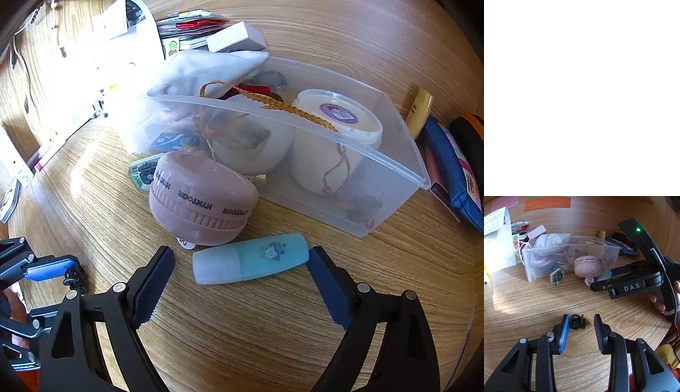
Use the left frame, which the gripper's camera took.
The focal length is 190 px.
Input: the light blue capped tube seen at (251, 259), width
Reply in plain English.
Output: Probably around 2.4 cm.
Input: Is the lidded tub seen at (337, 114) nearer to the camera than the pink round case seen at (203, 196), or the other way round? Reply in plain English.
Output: The pink round case is closer.
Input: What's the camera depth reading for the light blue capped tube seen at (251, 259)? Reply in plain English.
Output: About 10.4 cm.
